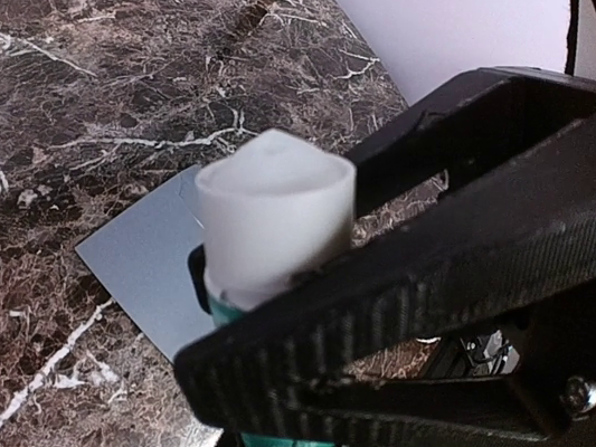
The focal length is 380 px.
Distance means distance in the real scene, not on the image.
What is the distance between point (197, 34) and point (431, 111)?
1.290 ft

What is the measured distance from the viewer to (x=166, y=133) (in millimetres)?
319

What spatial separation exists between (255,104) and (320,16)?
0.30 m

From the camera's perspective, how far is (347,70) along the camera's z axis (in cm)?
55.8

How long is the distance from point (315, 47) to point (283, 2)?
0.310 ft

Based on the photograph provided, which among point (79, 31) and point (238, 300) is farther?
point (79, 31)

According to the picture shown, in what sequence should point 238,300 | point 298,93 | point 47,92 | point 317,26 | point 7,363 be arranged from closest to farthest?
point 238,300 → point 7,363 → point 47,92 → point 298,93 → point 317,26

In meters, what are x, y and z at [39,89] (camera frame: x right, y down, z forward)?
(-0.212, -0.112, 0.254)

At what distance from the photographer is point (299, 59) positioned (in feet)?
1.61

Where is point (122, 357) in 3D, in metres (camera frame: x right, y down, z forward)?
(-0.119, 0.091, 0.232)

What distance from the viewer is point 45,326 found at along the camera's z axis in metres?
0.21

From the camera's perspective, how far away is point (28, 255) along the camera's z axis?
0.21 m

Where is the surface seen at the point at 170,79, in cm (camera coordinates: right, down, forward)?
(-12.3, -14.0, 34.2)

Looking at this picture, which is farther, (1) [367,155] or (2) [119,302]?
(2) [119,302]

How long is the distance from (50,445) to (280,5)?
59.7 centimetres

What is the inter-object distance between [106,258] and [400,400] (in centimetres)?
24.5

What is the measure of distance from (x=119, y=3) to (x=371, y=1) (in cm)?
53.0

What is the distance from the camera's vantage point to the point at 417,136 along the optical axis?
0.241 ft

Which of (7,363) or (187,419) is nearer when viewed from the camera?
(7,363)

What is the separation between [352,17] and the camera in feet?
2.36

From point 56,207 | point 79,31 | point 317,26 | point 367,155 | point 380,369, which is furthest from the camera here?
point 317,26

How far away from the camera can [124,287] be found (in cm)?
24.8

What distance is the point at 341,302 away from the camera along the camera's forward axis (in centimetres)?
4.0
